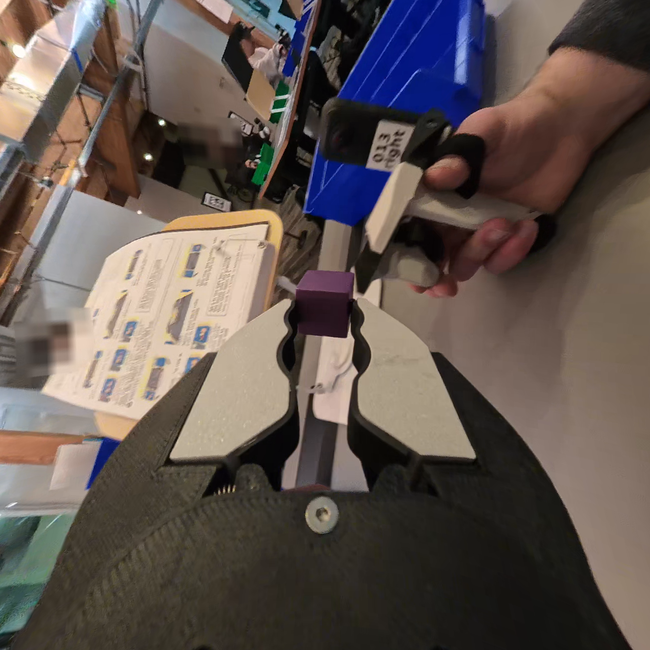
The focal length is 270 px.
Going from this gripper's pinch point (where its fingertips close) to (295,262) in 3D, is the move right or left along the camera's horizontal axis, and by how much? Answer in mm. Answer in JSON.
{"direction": "left", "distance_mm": 387}

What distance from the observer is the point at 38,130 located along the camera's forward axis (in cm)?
251.4

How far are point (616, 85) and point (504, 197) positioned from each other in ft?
0.257

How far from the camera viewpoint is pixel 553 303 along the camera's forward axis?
0.204 meters

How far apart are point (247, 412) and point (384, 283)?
1.171 ft

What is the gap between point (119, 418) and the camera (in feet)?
1.182

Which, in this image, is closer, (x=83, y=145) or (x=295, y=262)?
(x=295, y=262)

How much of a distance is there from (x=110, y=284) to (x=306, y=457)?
47.1cm

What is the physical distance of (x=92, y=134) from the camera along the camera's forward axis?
3.811 metres

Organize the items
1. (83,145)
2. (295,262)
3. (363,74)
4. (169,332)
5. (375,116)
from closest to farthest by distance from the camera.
(375,116), (169,332), (363,74), (295,262), (83,145)

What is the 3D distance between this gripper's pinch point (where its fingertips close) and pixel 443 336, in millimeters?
189

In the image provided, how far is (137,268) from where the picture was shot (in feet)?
1.470

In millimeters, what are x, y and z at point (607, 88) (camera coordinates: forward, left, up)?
(171, -177, 148)

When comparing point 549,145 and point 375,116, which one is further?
point 375,116

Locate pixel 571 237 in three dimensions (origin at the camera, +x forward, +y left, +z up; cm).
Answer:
(20.4, -18.4, 6.6)

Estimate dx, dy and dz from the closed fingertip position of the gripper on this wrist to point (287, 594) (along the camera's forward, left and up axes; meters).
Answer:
(-0.102, 0.005, -0.050)

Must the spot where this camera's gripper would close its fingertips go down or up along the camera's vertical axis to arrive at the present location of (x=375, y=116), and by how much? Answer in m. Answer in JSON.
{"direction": "up", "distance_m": 0.157}

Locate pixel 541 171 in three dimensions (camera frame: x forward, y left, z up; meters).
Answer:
(0.195, -0.155, 0.109)

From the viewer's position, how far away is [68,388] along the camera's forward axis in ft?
1.421

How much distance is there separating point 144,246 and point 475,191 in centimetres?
49.8

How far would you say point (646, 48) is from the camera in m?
0.154

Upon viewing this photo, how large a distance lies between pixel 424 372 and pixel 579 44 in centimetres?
24.6

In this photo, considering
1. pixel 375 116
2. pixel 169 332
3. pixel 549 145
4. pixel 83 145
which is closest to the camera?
pixel 549 145

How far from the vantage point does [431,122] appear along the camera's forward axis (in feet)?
0.552

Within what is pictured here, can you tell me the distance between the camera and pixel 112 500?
5.4cm

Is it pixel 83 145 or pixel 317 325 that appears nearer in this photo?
pixel 317 325

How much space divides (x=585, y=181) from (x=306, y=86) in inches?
109.95
